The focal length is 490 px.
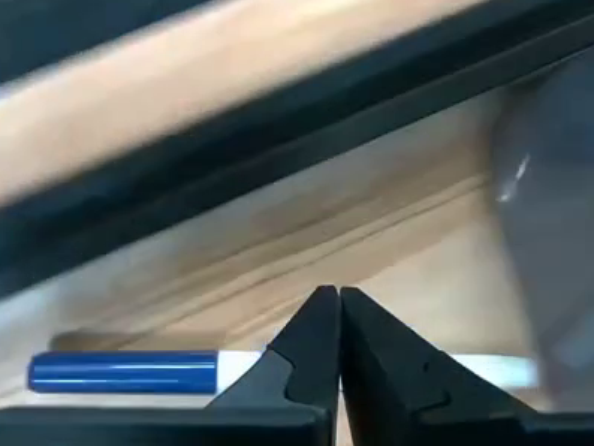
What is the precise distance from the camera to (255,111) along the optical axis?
0.397ft

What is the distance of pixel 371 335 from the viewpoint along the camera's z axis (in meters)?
0.08

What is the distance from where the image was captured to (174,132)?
0.395ft

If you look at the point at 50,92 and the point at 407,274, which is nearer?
the point at 50,92

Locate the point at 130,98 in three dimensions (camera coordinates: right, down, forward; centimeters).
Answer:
(-4.1, -3.1, 12.0)

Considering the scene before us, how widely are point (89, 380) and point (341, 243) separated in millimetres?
74

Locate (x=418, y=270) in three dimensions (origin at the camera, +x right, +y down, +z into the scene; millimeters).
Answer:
(35, 14, 138)

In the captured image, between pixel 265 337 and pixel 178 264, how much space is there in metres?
0.03

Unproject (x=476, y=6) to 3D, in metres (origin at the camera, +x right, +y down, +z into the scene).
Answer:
(0.048, -0.057, 0.128)

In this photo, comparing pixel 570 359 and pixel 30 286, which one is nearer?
pixel 30 286

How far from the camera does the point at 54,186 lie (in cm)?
11.8

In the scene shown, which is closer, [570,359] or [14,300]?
[14,300]

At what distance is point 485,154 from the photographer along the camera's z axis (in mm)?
136

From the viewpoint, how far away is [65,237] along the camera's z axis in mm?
121

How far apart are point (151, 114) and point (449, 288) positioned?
3.74 inches

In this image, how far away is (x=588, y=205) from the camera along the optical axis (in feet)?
0.46

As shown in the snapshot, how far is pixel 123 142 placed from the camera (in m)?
0.12

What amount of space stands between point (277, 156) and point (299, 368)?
6.9 cm

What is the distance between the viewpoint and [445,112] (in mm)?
133

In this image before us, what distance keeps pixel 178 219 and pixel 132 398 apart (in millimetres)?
50

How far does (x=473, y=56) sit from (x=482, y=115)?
16 mm
